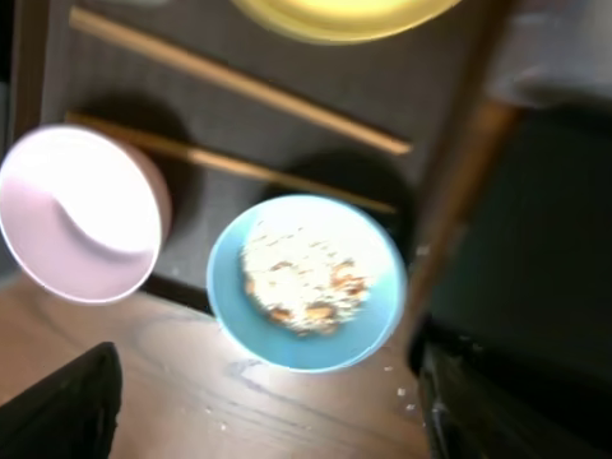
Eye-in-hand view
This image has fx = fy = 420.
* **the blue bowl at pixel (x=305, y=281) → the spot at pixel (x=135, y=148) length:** 154mm
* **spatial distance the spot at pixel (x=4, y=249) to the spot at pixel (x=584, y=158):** 410mm
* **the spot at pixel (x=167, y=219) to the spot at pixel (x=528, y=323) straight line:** 258mm
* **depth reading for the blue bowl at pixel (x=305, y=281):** 293mm
